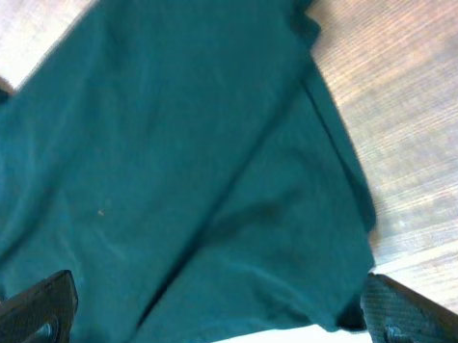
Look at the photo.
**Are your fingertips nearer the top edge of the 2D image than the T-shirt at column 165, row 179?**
no

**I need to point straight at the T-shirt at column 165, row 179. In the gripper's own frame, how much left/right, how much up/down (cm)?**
left 6.1 cm, then down 6.4 cm

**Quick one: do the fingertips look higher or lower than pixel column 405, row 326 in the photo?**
higher

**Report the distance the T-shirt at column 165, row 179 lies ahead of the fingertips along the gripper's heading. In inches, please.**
8.1 in

